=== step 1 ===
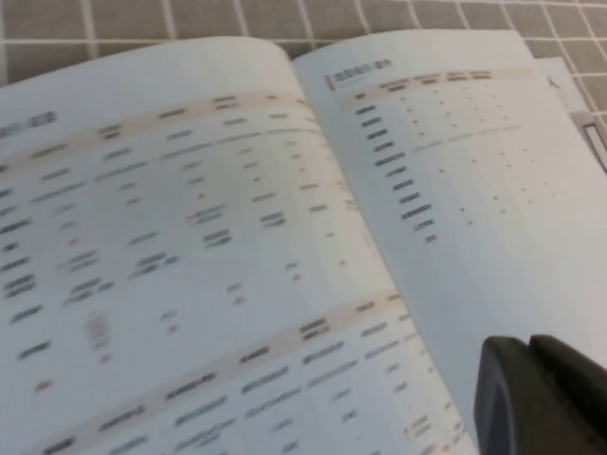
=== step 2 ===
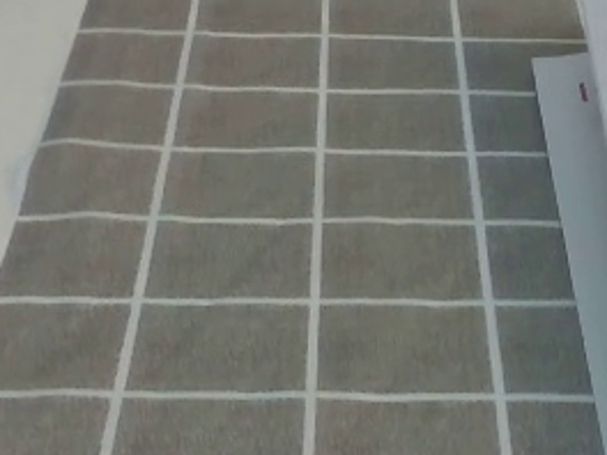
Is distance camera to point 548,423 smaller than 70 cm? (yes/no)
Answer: yes
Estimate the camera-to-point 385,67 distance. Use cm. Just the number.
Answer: 52.9
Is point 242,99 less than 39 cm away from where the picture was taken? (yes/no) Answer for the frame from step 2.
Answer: no
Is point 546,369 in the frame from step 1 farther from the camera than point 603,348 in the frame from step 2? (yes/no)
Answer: no
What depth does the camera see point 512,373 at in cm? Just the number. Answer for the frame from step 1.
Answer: 9.5
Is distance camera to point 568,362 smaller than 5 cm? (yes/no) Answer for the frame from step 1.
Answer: no
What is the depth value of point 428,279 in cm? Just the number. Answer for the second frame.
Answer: 41.9
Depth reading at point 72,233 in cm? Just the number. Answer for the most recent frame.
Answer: 44.4
